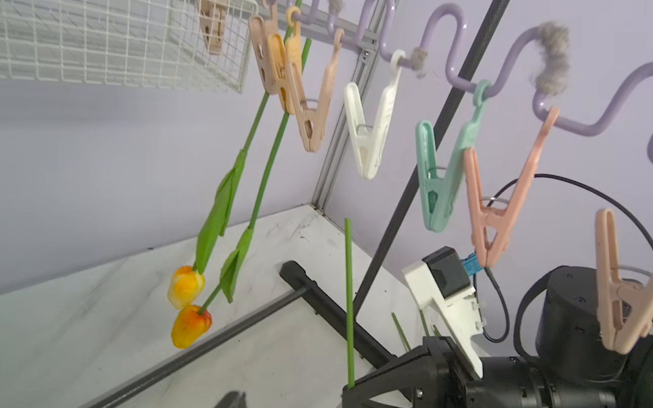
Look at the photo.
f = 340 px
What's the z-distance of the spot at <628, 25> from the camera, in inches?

18.6 in

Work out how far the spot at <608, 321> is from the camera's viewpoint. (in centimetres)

16.4 cm

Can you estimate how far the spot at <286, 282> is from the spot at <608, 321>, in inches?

20.5 in

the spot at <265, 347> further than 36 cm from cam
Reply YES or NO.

YES

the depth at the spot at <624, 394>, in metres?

0.216 m

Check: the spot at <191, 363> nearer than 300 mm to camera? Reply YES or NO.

NO

